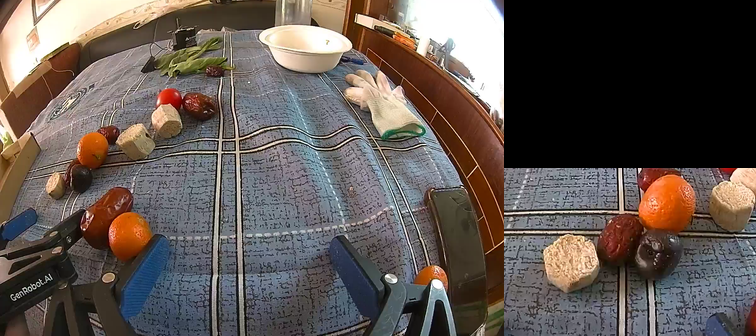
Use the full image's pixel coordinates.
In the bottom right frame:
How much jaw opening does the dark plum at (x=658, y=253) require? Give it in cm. Approximately 2.2 centimetres.
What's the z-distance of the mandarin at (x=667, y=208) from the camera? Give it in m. About 0.123 metres from the camera.
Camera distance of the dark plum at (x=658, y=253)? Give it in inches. Estimated at 4.6 inches.
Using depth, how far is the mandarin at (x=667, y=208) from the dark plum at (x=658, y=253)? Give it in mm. About 24 millimetres apart.
